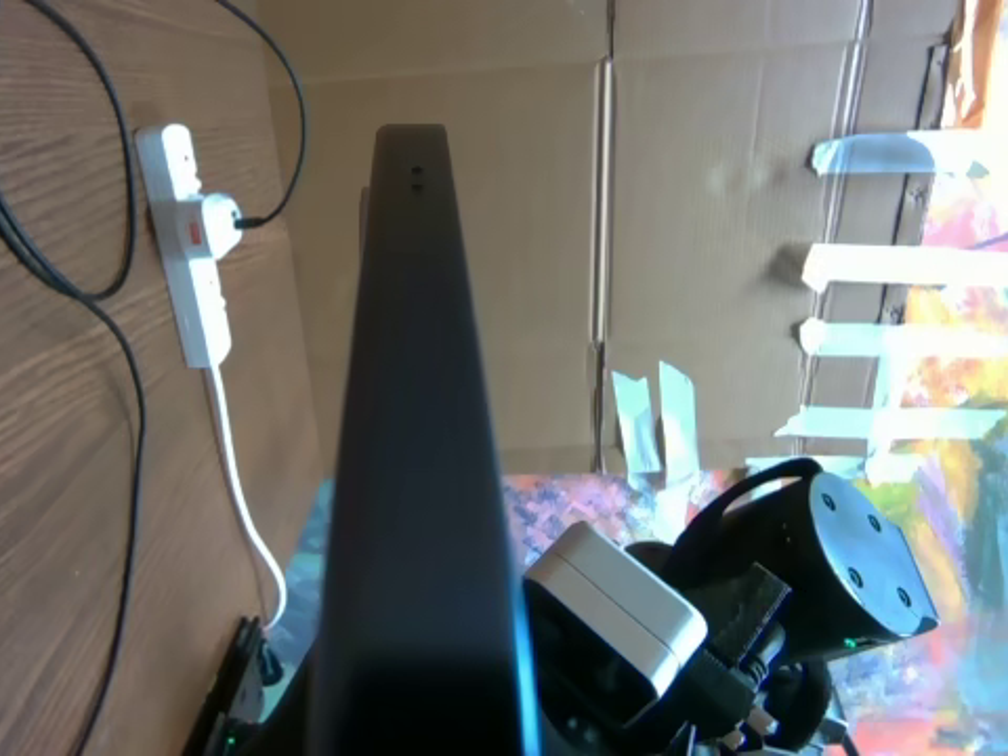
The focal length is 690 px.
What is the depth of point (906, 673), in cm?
123.1
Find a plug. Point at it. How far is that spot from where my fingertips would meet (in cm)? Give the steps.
Where the fingertips would meet: at (414, 620), depth ≈ 9.5 cm
Plug: at (194, 217), depth ≈ 55.1 cm
Forward = object depth - fingertip depth = 55.1 - 9.5 = 45.6 cm
Right of the fingertips ≈ -18.3 cm
Down from the fingertips ≈ -16.5 cm
Straight-line distance = √(forward² + right² + down²) = √(45.6² + (-18.3)² + (-16.5)²) = 51.8 cm
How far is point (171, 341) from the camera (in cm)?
58.5
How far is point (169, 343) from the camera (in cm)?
58.4
